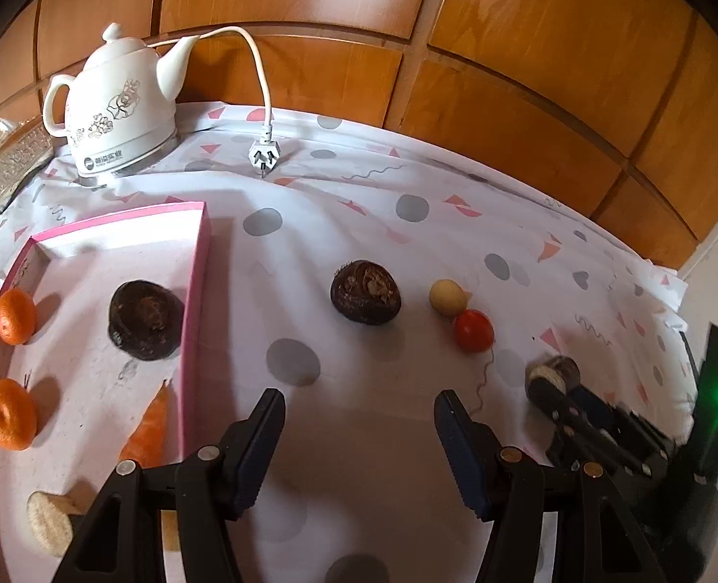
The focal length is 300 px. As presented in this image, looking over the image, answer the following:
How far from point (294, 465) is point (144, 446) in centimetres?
7.2

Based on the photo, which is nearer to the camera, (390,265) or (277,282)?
(277,282)

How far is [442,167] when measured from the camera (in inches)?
14.44

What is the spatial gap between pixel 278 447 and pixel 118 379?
10.0cm

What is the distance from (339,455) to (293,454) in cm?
2.2

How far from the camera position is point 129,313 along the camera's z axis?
11.8cm

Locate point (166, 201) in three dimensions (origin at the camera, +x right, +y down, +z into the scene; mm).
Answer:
(-175, -86, 224)

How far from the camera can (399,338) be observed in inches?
7.42

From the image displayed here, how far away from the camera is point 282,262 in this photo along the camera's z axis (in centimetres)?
20.0

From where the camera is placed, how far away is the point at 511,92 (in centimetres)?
29.9

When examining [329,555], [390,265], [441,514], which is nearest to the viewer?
[329,555]

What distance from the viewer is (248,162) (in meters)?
0.287

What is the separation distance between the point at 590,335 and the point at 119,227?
1.473ft

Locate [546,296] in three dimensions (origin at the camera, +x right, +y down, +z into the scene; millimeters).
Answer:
(192, 1, 266)

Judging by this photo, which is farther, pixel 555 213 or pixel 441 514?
pixel 555 213

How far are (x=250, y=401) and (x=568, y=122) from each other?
49.8 cm

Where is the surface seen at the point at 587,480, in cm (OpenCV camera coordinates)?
(6.3, 5.0, 5.1)

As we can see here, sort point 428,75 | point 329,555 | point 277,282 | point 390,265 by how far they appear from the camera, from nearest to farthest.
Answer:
point 329,555 < point 277,282 < point 390,265 < point 428,75

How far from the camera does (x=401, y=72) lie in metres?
0.310

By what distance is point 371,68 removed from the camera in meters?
0.307

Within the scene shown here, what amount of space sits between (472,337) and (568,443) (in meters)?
0.094

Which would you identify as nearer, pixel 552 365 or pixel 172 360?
pixel 172 360

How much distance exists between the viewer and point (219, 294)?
0.173 m
